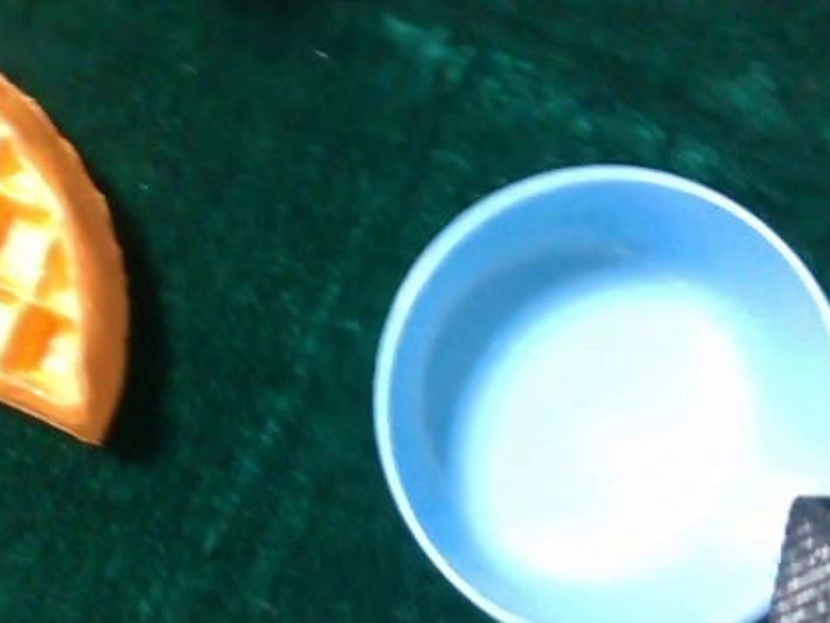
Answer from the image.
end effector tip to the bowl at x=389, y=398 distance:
5.6 inches
